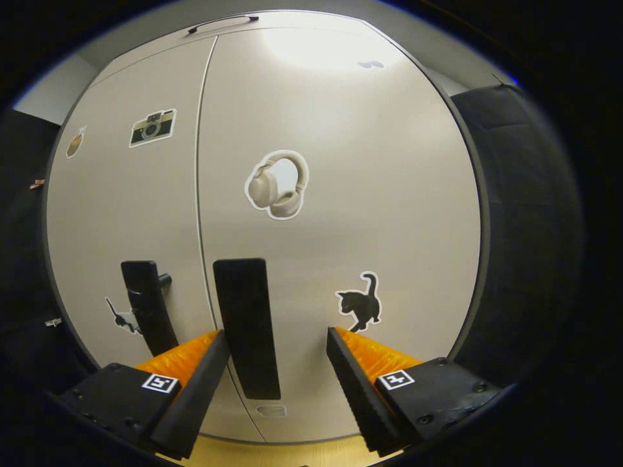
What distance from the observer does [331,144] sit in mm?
146

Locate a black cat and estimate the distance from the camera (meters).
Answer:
(361,304), 0.154 meters

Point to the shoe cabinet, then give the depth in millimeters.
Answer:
(377, 194), 151 millimeters

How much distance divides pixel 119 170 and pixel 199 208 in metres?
0.11

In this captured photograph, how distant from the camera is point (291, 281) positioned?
0.15 metres

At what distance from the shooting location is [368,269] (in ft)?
0.50

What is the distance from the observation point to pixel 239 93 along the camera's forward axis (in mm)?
135

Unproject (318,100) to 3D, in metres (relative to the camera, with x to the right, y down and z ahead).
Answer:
(0.012, -0.128, 0.143)

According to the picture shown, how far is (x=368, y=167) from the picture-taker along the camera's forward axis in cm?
15.0

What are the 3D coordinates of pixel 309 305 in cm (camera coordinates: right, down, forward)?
(0.0, 6.1, 14.9)

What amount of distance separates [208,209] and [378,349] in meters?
0.16

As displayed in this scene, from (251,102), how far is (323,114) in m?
0.06

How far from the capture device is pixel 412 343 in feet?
0.54

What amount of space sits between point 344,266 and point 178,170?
154 millimetres

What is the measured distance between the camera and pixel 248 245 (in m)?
0.14

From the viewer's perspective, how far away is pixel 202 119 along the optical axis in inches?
5.19
